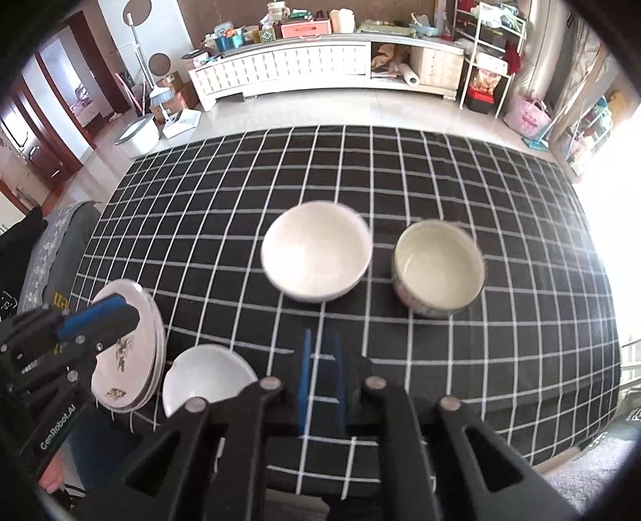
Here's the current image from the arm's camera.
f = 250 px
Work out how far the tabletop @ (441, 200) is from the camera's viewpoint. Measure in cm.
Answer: around 33.1 centimeters
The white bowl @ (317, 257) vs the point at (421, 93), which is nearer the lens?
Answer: the white bowl @ (317, 257)
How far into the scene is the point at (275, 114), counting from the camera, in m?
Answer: around 1.205 meters
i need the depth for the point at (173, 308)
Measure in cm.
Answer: around 29.8 centimeters
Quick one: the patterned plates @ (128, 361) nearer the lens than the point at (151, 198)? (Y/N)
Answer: Y
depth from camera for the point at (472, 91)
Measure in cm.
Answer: around 101.6 centimeters
